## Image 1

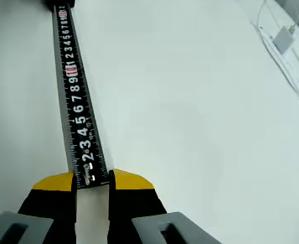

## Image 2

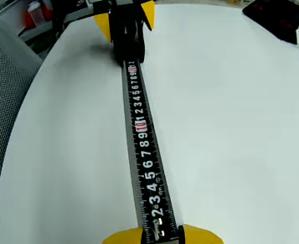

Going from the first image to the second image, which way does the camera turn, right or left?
Left.
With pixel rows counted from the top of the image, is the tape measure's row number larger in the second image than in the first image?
Yes.
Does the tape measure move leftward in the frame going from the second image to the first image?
Yes.
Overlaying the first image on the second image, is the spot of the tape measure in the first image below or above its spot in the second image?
Above.
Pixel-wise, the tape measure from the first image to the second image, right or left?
Right.
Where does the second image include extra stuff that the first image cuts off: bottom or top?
Top.
